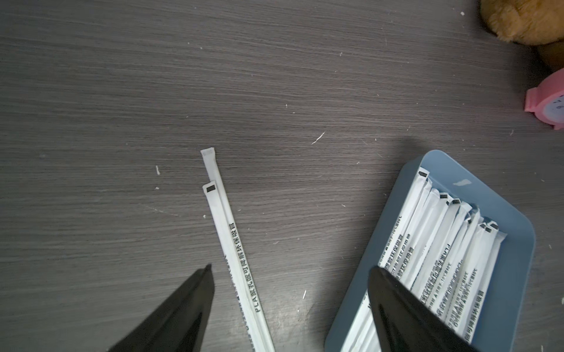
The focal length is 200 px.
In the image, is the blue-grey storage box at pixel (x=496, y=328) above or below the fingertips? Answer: Below.
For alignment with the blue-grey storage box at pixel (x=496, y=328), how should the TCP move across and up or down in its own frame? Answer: 0.247m right, then 0.172m down.
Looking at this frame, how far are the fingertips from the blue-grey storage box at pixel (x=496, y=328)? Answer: 0.308m.
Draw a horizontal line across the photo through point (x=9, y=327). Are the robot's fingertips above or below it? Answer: Above.
